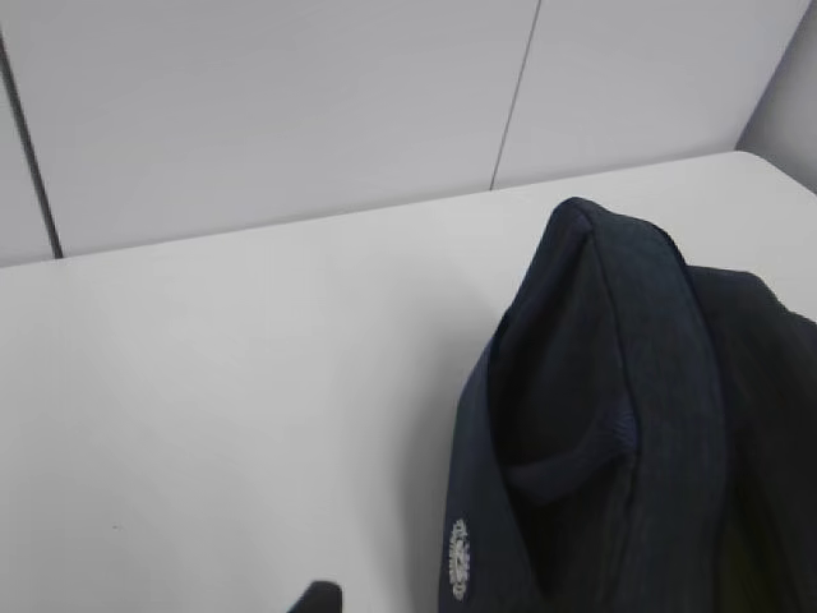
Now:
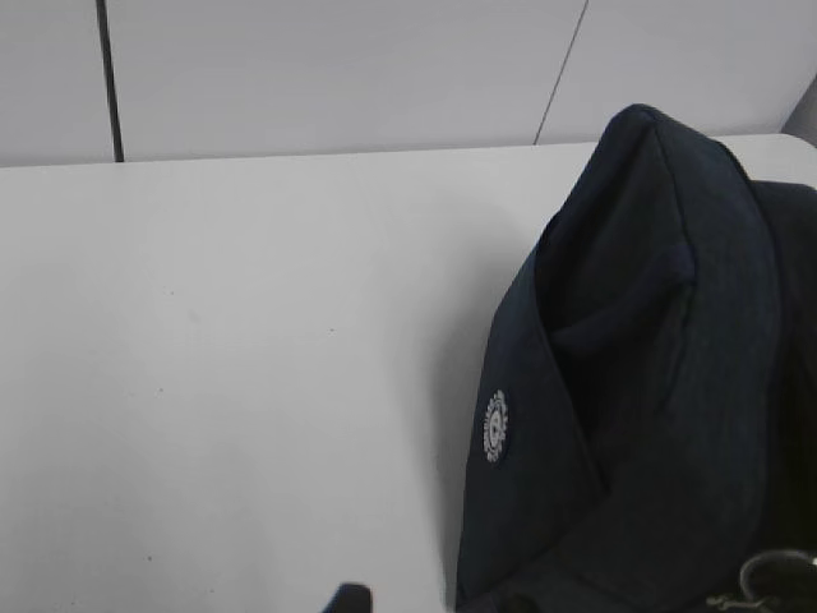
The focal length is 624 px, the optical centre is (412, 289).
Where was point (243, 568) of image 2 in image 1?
out of view
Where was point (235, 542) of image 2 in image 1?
out of view
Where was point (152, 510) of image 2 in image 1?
out of view
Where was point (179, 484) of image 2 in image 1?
out of view
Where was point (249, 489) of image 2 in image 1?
out of view
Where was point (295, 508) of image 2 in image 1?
out of view
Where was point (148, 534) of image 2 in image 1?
out of view
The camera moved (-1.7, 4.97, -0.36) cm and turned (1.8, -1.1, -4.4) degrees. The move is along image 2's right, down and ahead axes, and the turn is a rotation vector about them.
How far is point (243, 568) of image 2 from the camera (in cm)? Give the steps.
Same point in image 1: out of view, so can't triangulate
Depth ≈ 23.2 cm
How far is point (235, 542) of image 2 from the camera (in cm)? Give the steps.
Same point in image 1: out of view, so can't triangulate
Depth ≈ 23.7 cm
